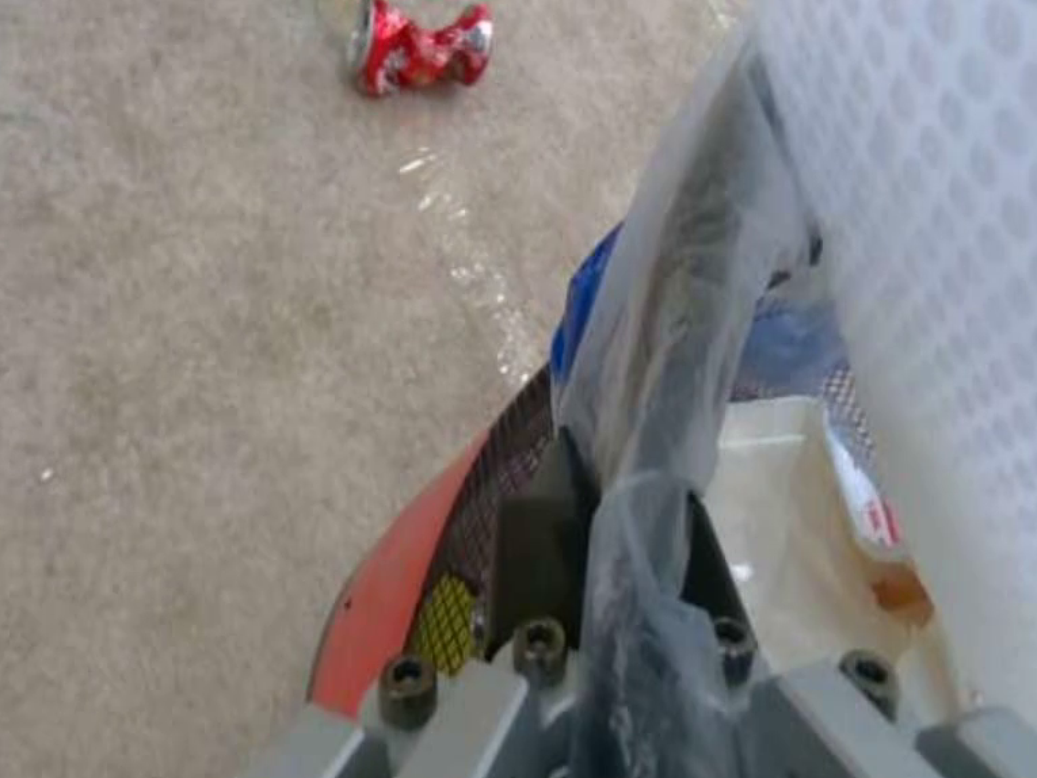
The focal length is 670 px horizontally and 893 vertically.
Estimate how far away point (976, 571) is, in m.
0.126
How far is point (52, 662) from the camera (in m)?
0.346
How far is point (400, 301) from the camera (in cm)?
51.8
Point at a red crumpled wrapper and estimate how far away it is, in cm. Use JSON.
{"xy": [423, 42], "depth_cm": 56.6}
